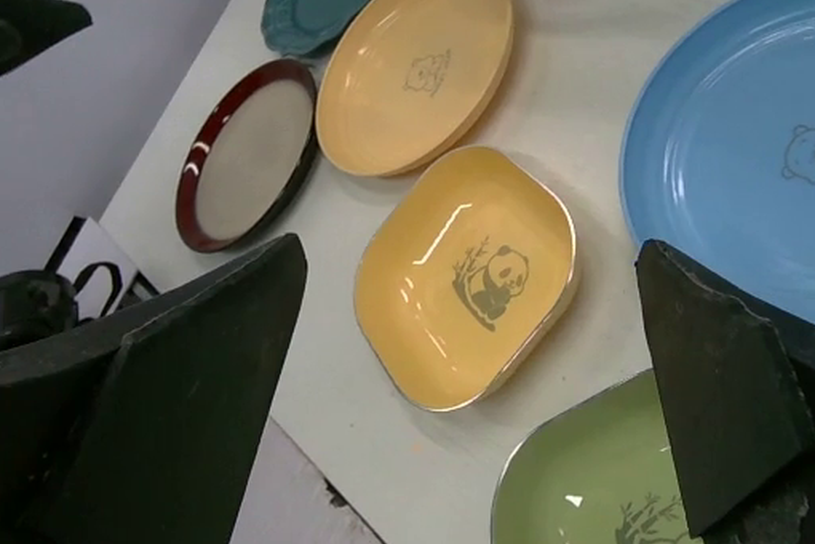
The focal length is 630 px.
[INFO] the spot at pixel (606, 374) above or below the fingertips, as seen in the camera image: below
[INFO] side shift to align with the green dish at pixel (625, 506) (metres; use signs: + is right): 0.067
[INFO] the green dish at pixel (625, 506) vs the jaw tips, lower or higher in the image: lower
